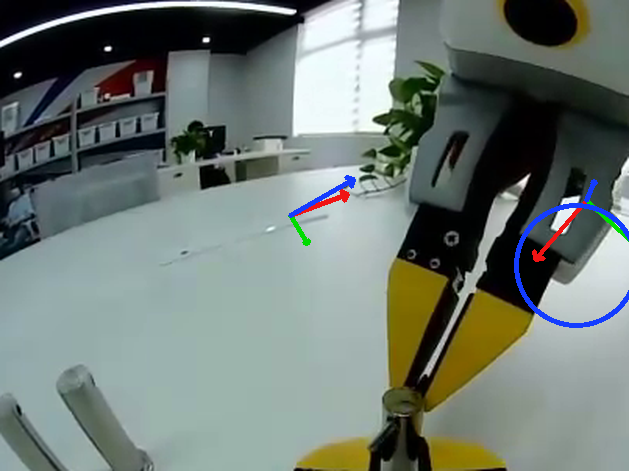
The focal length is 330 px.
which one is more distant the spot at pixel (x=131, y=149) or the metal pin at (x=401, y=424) the spot at pixel (x=131, y=149)
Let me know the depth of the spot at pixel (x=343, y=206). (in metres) 0.641 m
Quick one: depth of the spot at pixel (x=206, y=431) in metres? 0.153 m
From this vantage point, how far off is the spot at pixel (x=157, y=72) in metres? 4.344 m
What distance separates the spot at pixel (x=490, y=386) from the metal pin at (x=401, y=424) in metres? 0.119 m
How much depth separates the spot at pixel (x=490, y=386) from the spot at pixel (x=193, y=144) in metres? 2.947 m
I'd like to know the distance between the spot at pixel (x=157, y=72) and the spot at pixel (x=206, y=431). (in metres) 5.579 m
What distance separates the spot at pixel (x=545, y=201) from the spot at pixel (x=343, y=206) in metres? 0.548 m
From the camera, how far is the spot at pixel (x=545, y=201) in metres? 0.095 m
